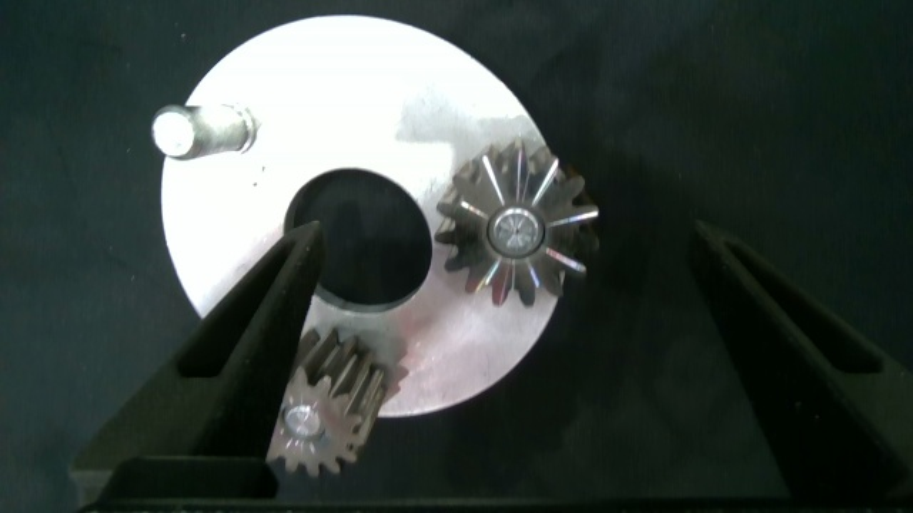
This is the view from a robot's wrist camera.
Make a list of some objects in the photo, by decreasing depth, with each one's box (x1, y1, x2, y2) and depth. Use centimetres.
1. metal gear: [267, 329, 387, 477], 14.4 cm
2. silver metal disc: [161, 17, 556, 416], 13.7 cm
3. metal gear: [435, 140, 598, 306], 11.3 cm

